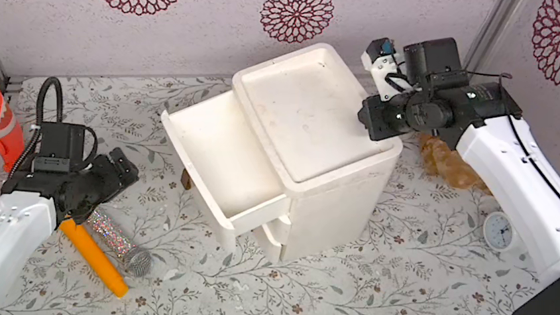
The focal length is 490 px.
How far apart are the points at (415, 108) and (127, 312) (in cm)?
58.9
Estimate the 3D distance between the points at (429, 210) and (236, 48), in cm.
57.1
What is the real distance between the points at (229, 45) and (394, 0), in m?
0.393
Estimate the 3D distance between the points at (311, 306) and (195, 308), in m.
0.208
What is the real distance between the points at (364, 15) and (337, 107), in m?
0.403
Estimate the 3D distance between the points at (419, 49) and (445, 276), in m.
0.495
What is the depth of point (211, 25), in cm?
117.1
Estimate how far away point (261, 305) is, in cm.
88.2
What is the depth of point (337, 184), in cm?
75.4
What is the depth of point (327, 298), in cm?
88.8
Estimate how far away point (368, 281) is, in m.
0.911
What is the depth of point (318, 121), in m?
0.835
